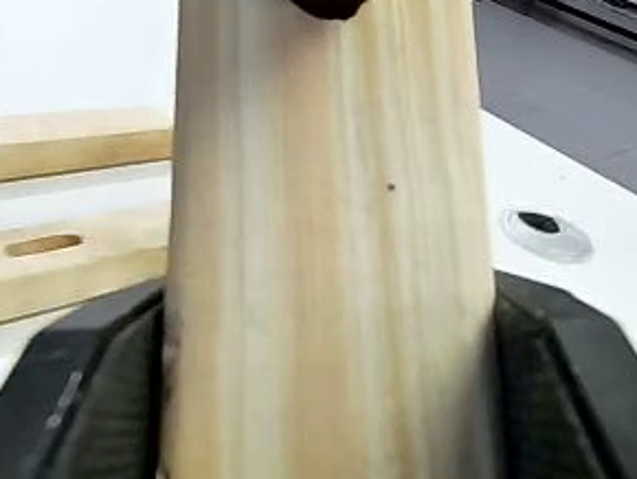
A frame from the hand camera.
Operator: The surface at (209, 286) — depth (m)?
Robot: about 0.079 m
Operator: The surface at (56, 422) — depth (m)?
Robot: about 0.062 m
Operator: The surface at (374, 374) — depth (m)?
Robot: about 0.078 m
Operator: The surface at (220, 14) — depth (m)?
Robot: about 0.087 m
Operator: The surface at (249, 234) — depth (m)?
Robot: about 0.081 m
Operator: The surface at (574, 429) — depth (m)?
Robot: about 0.061 m
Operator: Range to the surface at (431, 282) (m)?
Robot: about 0.082 m
